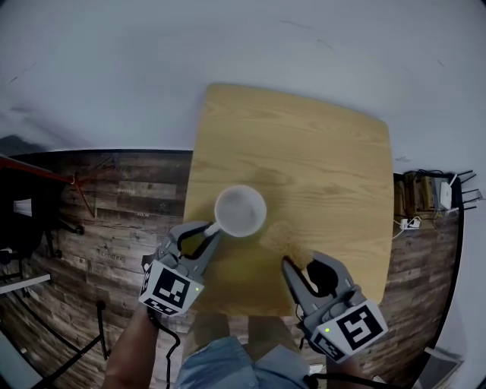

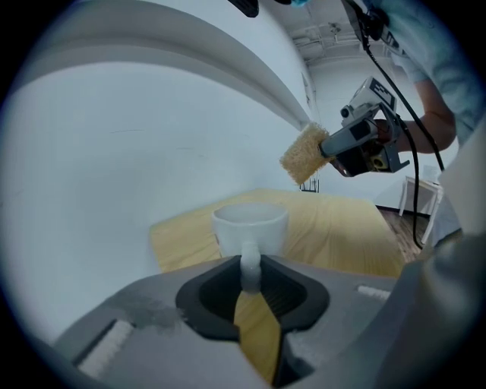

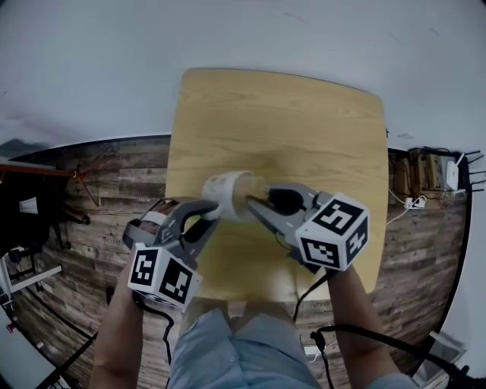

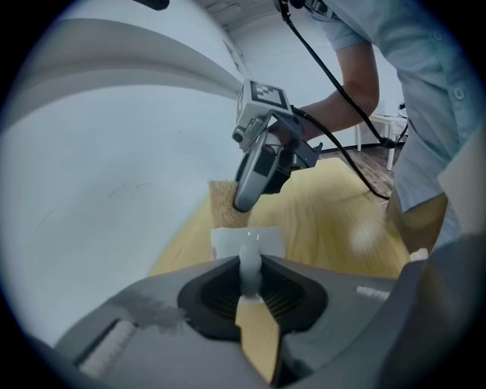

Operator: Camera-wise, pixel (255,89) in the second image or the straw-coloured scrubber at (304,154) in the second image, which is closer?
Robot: the straw-coloured scrubber at (304,154) in the second image
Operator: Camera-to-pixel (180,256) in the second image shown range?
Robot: around 181 millimeters
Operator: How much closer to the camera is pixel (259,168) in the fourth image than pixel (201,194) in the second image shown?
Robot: 323 millimeters
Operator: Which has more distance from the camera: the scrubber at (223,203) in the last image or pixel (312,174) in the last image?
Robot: pixel (312,174) in the last image
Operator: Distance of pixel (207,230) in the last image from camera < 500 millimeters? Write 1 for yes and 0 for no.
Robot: 1
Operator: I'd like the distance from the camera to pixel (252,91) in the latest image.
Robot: around 123 millimeters
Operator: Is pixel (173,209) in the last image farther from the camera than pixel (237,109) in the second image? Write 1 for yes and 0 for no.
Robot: 0
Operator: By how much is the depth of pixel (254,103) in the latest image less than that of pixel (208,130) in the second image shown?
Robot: 311 millimeters
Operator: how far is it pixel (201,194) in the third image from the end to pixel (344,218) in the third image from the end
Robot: around 515 millimeters
